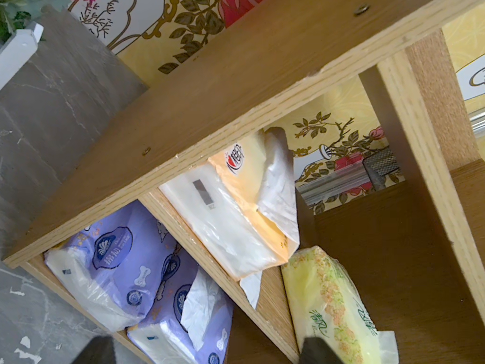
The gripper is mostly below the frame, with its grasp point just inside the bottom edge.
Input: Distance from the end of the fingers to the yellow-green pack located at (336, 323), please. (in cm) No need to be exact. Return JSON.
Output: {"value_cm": 22}
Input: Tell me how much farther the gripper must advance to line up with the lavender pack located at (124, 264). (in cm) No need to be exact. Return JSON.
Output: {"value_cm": 17}
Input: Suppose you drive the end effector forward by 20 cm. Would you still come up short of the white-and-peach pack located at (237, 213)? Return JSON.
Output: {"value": false}
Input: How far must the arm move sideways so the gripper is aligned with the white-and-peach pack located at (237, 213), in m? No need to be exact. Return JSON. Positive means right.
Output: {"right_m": 0.02}
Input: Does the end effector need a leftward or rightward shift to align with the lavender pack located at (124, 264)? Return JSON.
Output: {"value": "left"}
